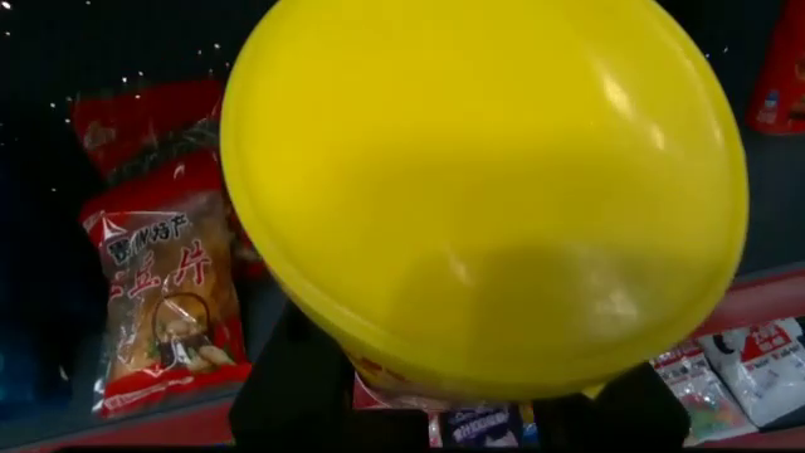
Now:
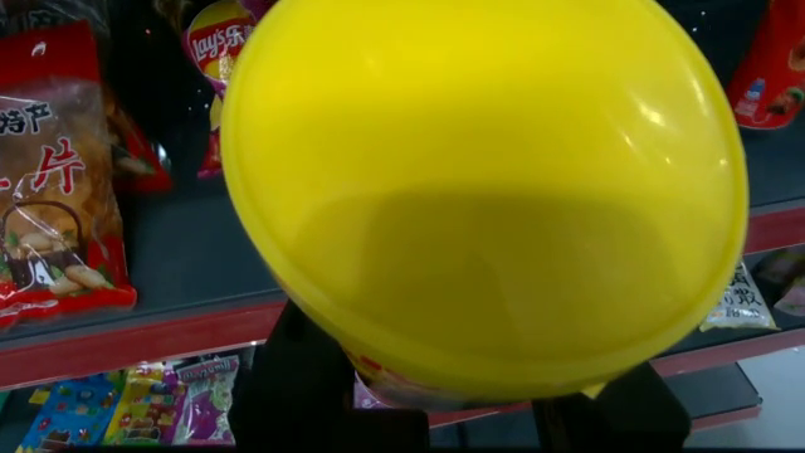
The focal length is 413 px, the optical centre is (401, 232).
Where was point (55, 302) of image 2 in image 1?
[192, 378]
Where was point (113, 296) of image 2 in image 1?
[235, 371]
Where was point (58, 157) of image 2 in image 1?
[192, 256]
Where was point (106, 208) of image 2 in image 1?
[227, 294]
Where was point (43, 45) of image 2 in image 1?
[182, 167]
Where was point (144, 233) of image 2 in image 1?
[256, 313]
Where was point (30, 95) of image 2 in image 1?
[172, 208]
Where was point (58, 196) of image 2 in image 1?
[193, 288]
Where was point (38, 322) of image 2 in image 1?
[179, 397]
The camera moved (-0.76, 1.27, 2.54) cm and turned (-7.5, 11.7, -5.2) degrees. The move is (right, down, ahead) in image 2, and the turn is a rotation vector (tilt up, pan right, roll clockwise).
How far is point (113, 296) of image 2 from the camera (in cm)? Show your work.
In image 1: (235, 371)
Lens distortion: small
With the camera's turn undone = (235, 371) rotated by (7.5, -11.7, 5.2) degrees = (124, 305)
Disparity in x = 124 - 113 = 11 px
Pixels from centre = 124 - 401 = -277 px
Depth = (focal length * move right - pixels from centre * move ahead) / disparity = (413 * (-0.76) - (-277) * 2.54) / 11 = (-313.88 - (-703.58)) / 11 = 389.7 / 11 = 35.4 cm
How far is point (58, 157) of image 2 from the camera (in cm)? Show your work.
In image 1: (192, 256)
Lens distortion: small
With the camera's turn undone = (192, 256) rotated by (7.5, -11.7, 5.2) degrees = (72, 175)
Disparity in y = 175 - 157 = 18 px
Pixels from centre = 175 - 232 = -57 px
Depth = (focal length * move down - pixels from centre * move ahead) / disparity = (413 * 1.27 - (-57) * 2.54) / 18 = (524.51 - (-144.78)) / 18 = 669.29 / 18 = 37.2 cm
